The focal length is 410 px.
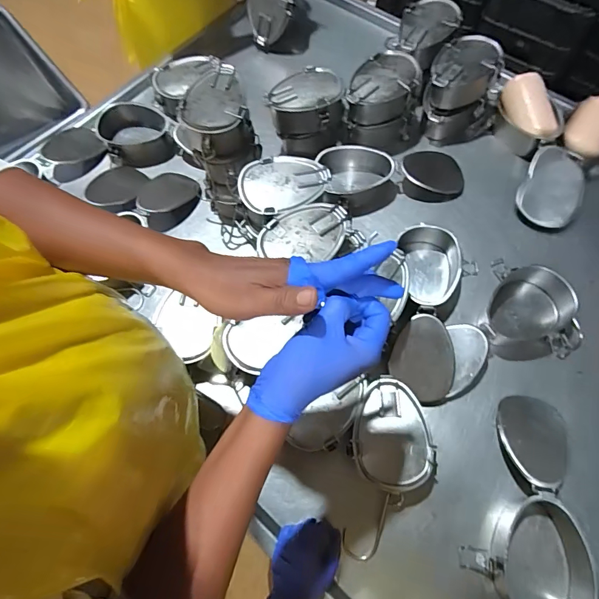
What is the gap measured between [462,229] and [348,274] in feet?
1.913

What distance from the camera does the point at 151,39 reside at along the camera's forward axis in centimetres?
118.1

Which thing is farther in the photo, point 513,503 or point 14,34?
point 14,34

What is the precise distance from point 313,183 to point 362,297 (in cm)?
41.5

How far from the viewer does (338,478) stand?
69.6 centimetres

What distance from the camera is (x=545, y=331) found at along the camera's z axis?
72.1 centimetres

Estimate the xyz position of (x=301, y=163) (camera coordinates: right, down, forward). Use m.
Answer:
(0.004, -0.256, 0.774)

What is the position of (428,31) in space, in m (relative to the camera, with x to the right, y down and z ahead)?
(0.281, -0.583, 0.889)

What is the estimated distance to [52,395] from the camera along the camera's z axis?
9.57 inches

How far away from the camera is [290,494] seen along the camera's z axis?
0.670m

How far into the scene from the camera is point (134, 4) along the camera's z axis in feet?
3.652

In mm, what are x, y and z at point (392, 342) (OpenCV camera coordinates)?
(163, 76, 723)

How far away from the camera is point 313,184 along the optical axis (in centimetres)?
75.7

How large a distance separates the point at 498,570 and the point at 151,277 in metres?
0.614

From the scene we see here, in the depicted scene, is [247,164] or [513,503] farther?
[247,164]

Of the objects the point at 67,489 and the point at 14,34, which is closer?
the point at 67,489

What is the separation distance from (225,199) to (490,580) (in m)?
0.779

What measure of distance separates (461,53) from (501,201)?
0.322 metres

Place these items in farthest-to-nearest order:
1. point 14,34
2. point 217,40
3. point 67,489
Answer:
1. point 14,34
2. point 217,40
3. point 67,489

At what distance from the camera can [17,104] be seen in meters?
1.649

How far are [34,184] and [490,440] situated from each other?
2.407ft

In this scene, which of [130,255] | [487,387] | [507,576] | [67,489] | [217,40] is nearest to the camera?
[67,489]

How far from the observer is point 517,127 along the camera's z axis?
0.871 metres
